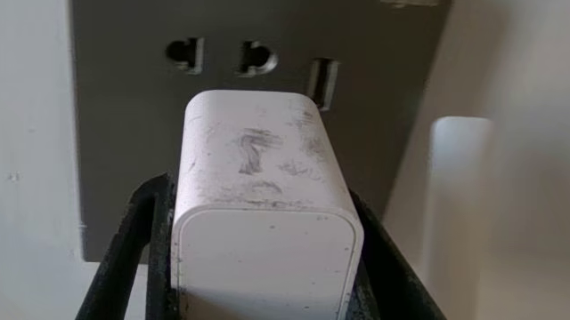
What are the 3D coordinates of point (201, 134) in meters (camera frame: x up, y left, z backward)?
(0.005, 0.016, -0.112)

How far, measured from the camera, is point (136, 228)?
0.360 feet

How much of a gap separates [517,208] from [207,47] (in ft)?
0.368

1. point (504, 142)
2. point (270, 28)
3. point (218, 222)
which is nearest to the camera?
point (218, 222)

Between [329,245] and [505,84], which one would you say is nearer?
[329,245]

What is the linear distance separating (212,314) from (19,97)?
90 mm

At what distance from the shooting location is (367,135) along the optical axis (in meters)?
0.163

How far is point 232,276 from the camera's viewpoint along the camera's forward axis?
9.6 cm

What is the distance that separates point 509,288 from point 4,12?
18.4cm

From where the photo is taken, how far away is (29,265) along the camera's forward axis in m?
0.178

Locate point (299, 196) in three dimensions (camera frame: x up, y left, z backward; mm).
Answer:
(-6, -2, -95)

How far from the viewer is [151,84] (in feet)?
0.480

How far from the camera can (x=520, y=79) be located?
17.1cm

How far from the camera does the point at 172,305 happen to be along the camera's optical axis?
0.096m

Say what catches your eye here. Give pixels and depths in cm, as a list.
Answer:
- white adapter (262, 267): 9.6 cm
- dark grey wall socket (249, 28): 14.3 cm

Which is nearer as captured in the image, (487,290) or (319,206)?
(319,206)

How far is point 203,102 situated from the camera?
0.408 ft

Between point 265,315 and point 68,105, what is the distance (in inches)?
3.47
